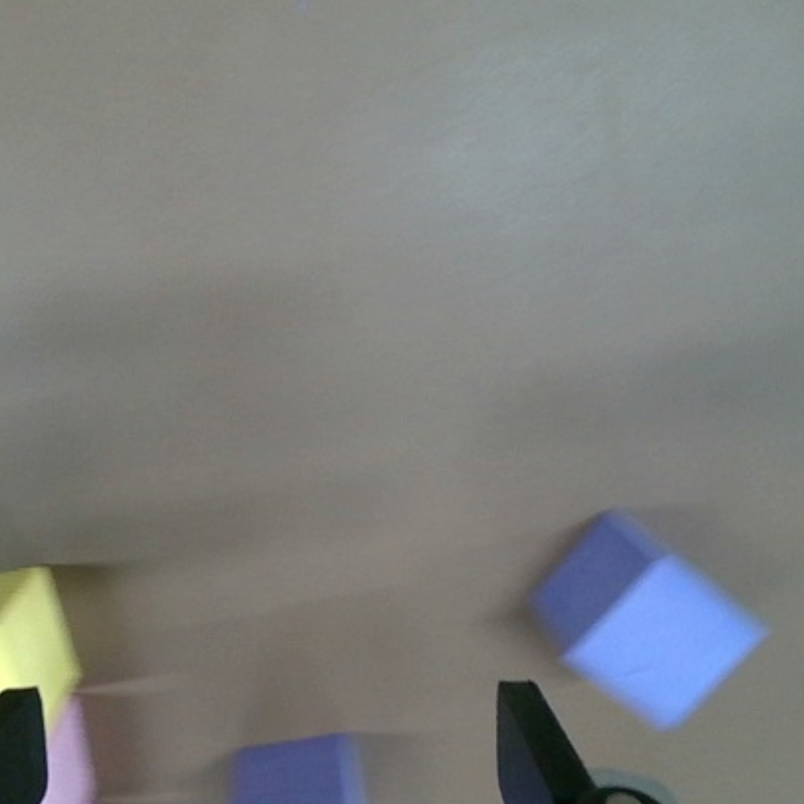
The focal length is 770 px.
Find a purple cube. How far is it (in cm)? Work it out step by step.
Position in the image: (638, 618)
Opposite edges: (592, 682), (688, 566)
Size in the image = √((688 - 592)² + (682 - 566)²) = 151 px
True size ≈ 6.5 cm
Distance = focal length · true size / size in the image = 770 · 6.5 / 151 = 33.1 cm
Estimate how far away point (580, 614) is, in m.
0.342
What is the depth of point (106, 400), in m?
0.358
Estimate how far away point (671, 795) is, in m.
0.414
